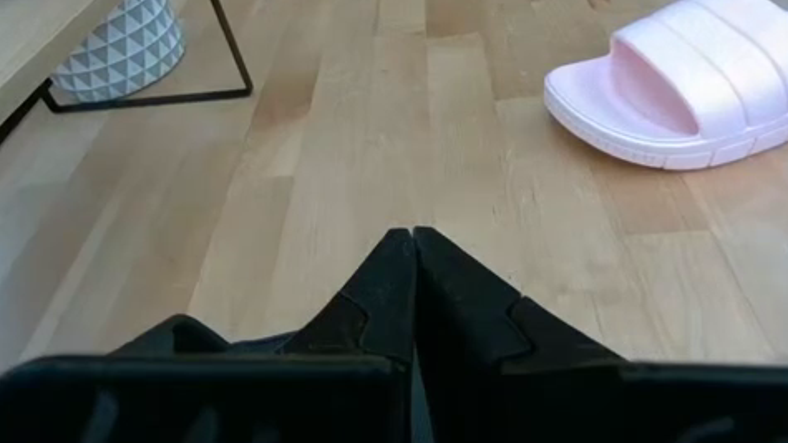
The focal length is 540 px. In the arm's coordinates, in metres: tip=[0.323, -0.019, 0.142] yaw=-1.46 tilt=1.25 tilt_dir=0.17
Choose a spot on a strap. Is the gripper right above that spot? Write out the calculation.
Strap: pixel (647, 38)
Where the gripper would land: below the image
Error right in the image ~ 0.146 m
Error up in the image ~ 0.220 m
Image right, in the arm's axes = (cos(yaw), sin(yaw)) = (cos(-1.46), sin(-1.46)) = (0.111, -0.994)
Image up, in the arm's axes = (-sin(yaw), cos(yaw)) = (0.994, 0.111)
Move = error right * image right + error up * image up = 0.146 * (0.111, -0.994) + 0.220 * (0.994, 0.111) = (0.235, -0.121) m
Target = tip + move = (0.323, -0.019) + (0.235, -0.121) = (0.558, -0.140) m
Length of the move = sqrt(0.235**2 + (-0.121)**2) = 0.264 m
Lined up (within 0.02 m)? 0.264 >= 0.02, so no
